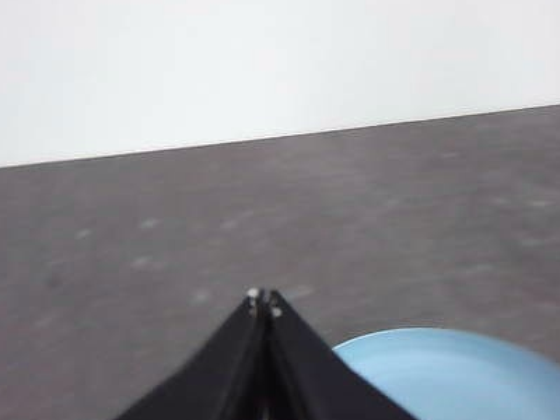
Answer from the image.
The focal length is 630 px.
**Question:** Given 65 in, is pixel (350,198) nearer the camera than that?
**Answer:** Yes

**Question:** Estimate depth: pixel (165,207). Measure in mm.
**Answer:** 680

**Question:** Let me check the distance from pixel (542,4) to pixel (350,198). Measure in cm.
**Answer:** 44.3

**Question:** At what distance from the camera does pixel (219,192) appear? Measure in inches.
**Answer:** 28.1

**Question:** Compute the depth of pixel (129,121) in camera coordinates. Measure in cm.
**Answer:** 79.3

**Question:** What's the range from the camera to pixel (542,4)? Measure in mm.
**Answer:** 896

